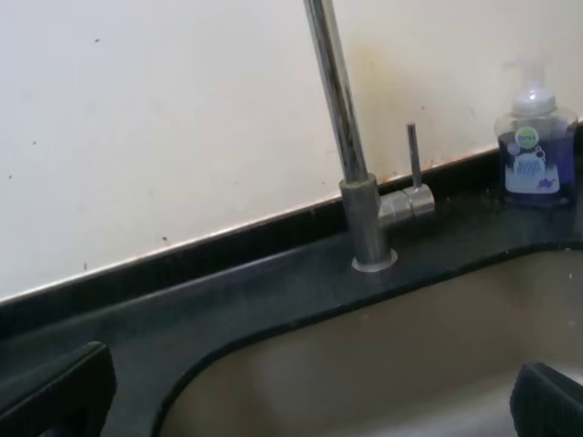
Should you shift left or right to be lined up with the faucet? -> right
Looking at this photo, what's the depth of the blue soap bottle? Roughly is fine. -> 0.44 metres
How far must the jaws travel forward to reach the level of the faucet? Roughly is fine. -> 0.29 metres
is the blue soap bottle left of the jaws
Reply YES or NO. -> NO
